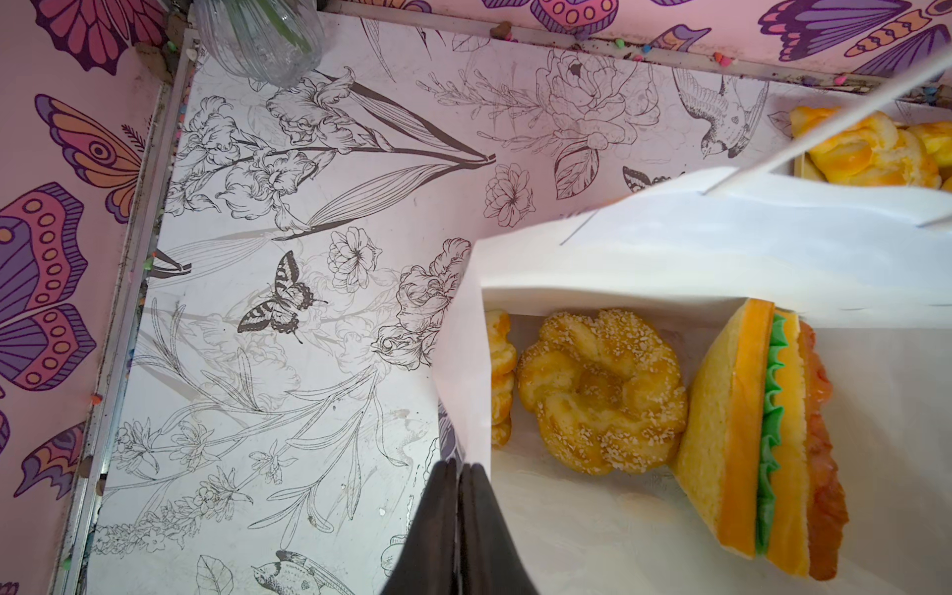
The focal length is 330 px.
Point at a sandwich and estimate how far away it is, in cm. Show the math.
Pixel: (755, 465)
Edge pixels: (745, 557), (799, 318)
Apparent size = √((799 − 745)² + (557 − 318)²) = 245 px
Actual size ≈ 12.2 cm
Depth = focal length × actual size ÷ apparent size = 330 × 12.2 ÷ 245 = 16.4 cm
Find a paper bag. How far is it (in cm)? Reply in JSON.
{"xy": [821, 249], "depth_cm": 13.8}
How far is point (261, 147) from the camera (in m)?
0.36
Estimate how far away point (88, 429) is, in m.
0.36
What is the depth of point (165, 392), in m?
0.33
